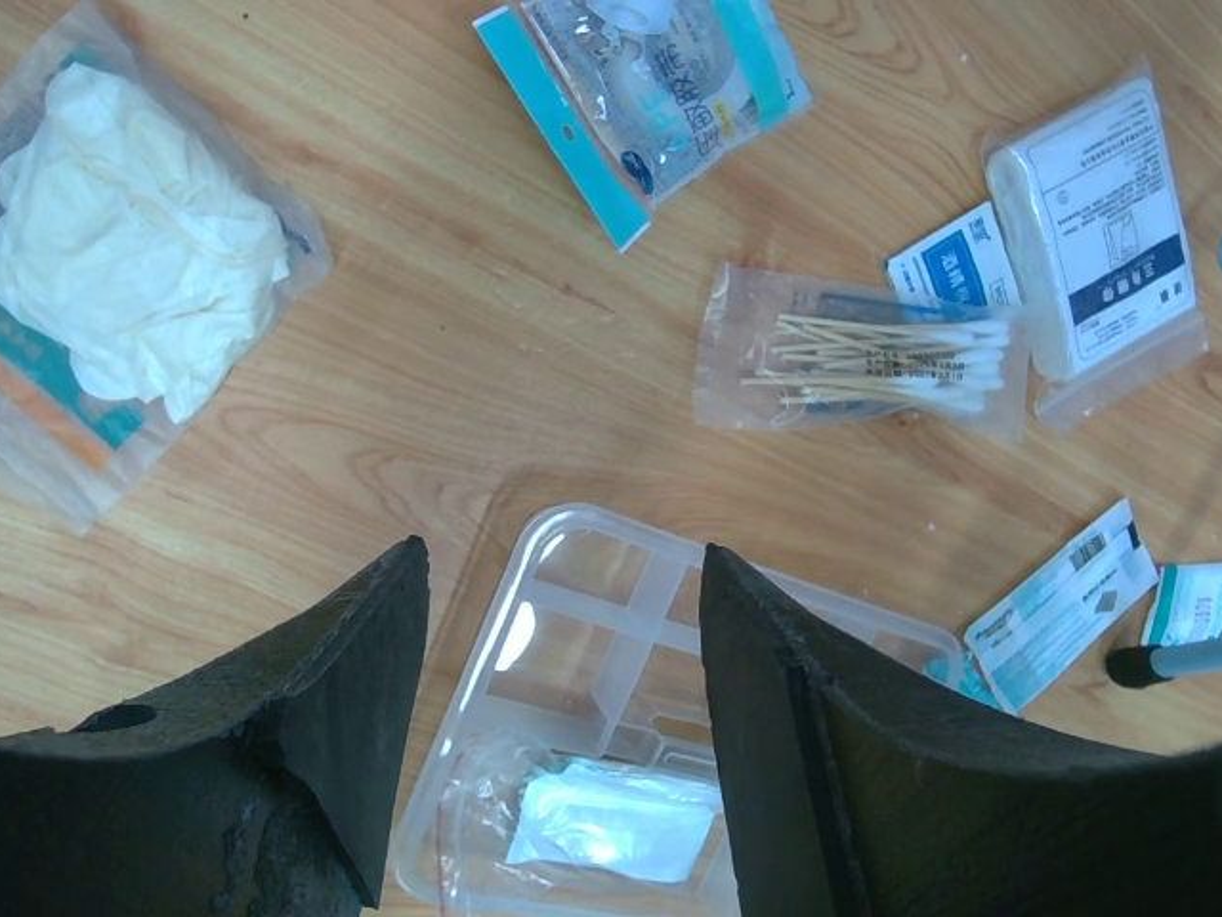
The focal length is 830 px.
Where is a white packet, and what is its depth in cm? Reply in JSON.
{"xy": [1079, 176], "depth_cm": 30.5}
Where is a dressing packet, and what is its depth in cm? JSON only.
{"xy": [680, 71], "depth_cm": 26.2}
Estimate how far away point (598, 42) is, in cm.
25.4
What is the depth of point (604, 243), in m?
0.28
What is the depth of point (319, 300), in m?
0.26
